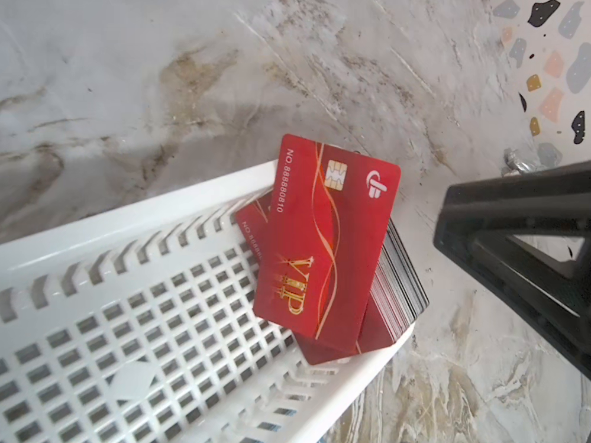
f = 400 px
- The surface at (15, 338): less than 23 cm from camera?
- Yes
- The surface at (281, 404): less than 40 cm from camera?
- Yes
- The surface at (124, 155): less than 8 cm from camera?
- No
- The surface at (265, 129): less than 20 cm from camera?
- No
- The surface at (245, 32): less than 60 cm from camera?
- Yes
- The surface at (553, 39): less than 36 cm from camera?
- No
